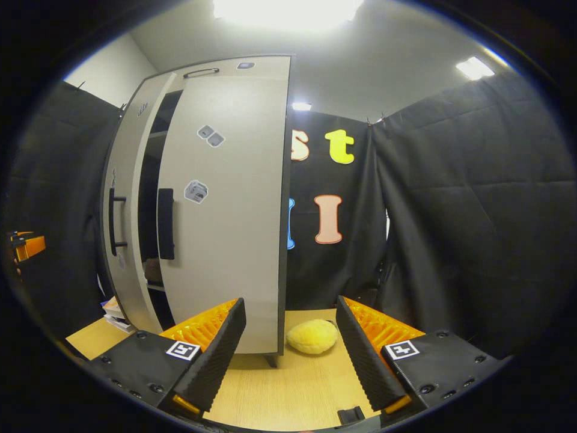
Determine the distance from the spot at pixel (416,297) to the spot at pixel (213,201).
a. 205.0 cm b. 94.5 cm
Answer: b
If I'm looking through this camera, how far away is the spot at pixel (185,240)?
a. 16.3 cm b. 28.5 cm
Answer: b
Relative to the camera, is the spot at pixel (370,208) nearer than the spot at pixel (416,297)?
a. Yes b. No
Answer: b
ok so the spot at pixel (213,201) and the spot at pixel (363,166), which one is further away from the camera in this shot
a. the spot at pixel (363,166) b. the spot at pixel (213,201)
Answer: a
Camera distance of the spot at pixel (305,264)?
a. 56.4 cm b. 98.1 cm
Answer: b
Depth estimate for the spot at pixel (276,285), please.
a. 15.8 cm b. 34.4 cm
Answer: b
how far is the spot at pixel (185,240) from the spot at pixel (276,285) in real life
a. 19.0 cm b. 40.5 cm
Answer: a
